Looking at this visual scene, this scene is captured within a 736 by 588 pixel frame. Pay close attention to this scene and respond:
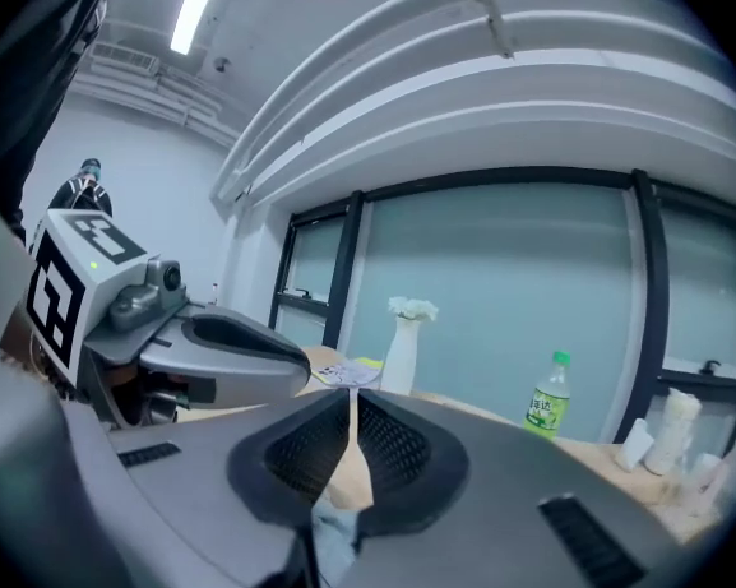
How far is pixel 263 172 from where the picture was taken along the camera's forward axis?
1617 millimetres

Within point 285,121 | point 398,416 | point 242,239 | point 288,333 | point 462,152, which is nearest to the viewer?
point 398,416

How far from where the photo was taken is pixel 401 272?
3.804ft

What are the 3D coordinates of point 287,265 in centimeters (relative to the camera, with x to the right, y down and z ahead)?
(-81.4, -28.7, 185.3)

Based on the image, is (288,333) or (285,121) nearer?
(285,121)

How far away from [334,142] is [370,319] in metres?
1.211

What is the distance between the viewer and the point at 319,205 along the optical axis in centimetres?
164.9

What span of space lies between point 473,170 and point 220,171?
7.638 ft

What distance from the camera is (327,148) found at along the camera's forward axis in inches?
45.15

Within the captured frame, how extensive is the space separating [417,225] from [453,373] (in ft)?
2.822

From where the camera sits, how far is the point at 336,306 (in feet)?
4.307

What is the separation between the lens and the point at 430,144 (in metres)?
0.779

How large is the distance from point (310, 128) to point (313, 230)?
91.2 centimetres

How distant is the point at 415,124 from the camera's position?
31.86 inches

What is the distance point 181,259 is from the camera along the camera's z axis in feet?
5.332

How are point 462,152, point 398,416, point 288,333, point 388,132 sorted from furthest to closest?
point 288,333, point 388,132, point 462,152, point 398,416

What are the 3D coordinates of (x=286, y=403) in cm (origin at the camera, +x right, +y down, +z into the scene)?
(-3.9, 5.3, 8.1)

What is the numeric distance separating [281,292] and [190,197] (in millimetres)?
1632

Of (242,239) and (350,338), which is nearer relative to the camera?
(350,338)

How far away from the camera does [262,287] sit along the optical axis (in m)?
1.731

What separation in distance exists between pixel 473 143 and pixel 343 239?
3.217ft

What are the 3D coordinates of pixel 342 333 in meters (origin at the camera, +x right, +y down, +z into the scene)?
(-0.179, 0.279, 1.335)

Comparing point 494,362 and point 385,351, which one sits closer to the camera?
point 494,362
